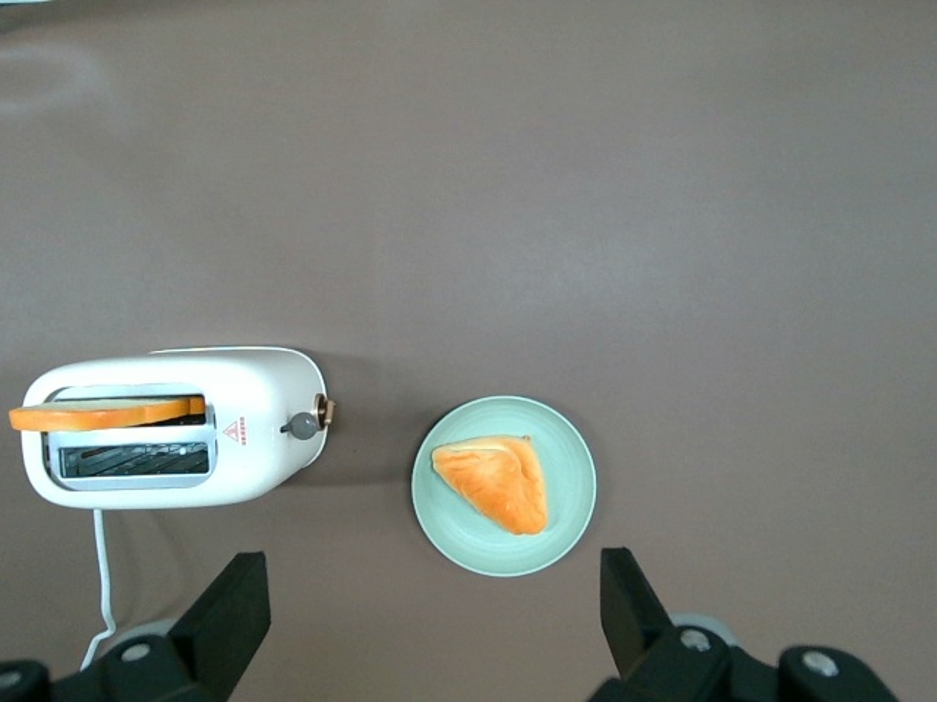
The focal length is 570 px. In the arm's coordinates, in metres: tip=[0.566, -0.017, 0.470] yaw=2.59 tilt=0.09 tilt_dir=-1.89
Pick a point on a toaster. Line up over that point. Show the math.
Toaster: pixel (251, 424)
Where the gripper would land: (477, 383)
Error right in the picture ~ -0.186 m
Error up in the picture ~ -0.016 m
Picture right, in the arm's axes = (cos(yaw), sin(yaw)) = (cos(2.59), sin(2.59)) = (-0.852, 0.524)
Picture up, in the arm's axes = (-sin(yaw), cos(yaw)) = (-0.524, -0.852)
Move = error right * picture right + error up * picture up = -0.186 * (-0.852, 0.524) + (-0.016) * (-0.524, -0.852) = (0.167, -0.084) m
New position = tip + move = (0.566, -0.017) + (0.167, -0.084) = (0.733, -0.101) m
Length of the move = sqrt(0.167**2 + (-0.084)**2) = 0.187 m
Lined up to begin with (within 0.02 m)? 0.187 >= 0.02, so no
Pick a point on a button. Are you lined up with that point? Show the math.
Button: pixel (303, 424)
Where the gripper would land: (477, 383)
Error right in the picture ~ -0.150 m
Error up in the picture ~ -0.020 m
Picture right, in the arm's axes = (cos(yaw), sin(yaw)) = (cos(2.59), sin(2.59)) = (-0.852, 0.524)
Picture up, in the arm's axes = (-sin(yaw), cos(yaw)) = (-0.524, -0.852)
Move = error right * picture right + error up * picture up = -0.150 * (-0.852, 0.524) + (-0.020) * (-0.524, -0.852) = (0.138, -0.062) m
New position = tip + move = (0.566, -0.017) + (0.138, -0.062) = (0.704, -0.079) m
Length of the move = sqrt(0.138**2 + (-0.062)**2) = 0.151 m
Lined up (within 0.02 m)? 0.151 >= 0.02, so no
